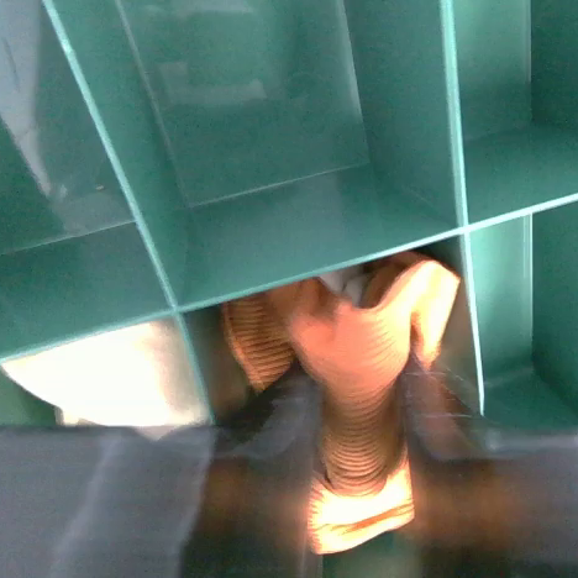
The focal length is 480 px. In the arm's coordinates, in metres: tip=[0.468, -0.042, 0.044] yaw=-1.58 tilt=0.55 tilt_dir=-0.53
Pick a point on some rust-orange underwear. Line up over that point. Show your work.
Rust-orange underwear: pixel (356, 356)
Where the gripper would land: (354, 333)
Error right in the picture: about -0.011 m
Error up in the picture: about 0.020 m, ignoring height (the point only appears below the landing spot because of the viewpoint)
Picture right, in the arm's axes = (cos(yaw), sin(yaw)) = (cos(-1.58), sin(-1.58)) = (-0.009, -1.000)
Picture up, in the arm's axes = (-sin(yaw), cos(yaw)) = (1.000, -0.009)
Move = error right * picture right + error up * picture up = -0.011 * (-0.009, -1.000) + 0.020 * (1.000, -0.009) = (0.020, 0.011) m
New position = tip + move = (0.468, -0.042) + (0.020, 0.011) = (0.488, -0.031) m
Distance to move = sqrt(0.020^2 + 0.011^2) = 0.023 m
Lined up already (within 0.02 m)? 0.023 >= 0.02, so no
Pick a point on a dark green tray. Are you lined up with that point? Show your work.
Dark green tray: pixel (276, 221)
Where the gripper would land: (354, 333)
Error right in the picture: about -0.021 m
Error up in the picture: about 0.040 m
Picture right, in the arm's axes = (cos(yaw), sin(yaw)) = (cos(-1.58), sin(-1.58)) = (-0.009, -1.000)
Picture up, in the arm's axes = (-sin(yaw), cos(yaw)) = (1.000, -0.009)
Move = error right * picture right + error up * picture up = -0.021 * (-0.009, -1.000) + 0.040 * (1.000, -0.009) = (0.040, 0.021) m
New position = tip + move = (0.468, -0.042) + (0.040, 0.021) = (0.508, -0.021) m
Distance to move = sqrt(0.040^2 + 0.021^2) = 0.045 m
Lined up (within 0.02 m)? 0.045 >= 0.02, so no
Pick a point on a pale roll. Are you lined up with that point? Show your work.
Pale roll: pixel (103, 374)
Where the gripper would land: (354, 333)
Error right in the picture: about -0.066 m
Error up in the picture: about 0.011 m, ignoring height (the point only appears below the landing spot because of the viewpoint)
Picture right, in the arm's axes = (cos(yaw), sin(yaw)) = (cos(-1.58), sin(-1.58)) = (-0.009, -1.000)
Picture up, in the arm's axes = (-sin(yaw), cos(yaw)) = (1.000, -0.009)
Move = error right * picture right + error up * picture up = -0.066 * (-0.009, -1.000) + 0.011 * (1.000, -0.009) = (0.012, 0.066) m
New position = tip + move = (0.468, -0.042) + (0.012, 0.066) = (0.480, 0.024) m
Distance to move = sqrt(0.012^2 + 0.066^2) = 0.067 m
Lined up (within 0.02 m)? 0.067 >= 0.02, so no
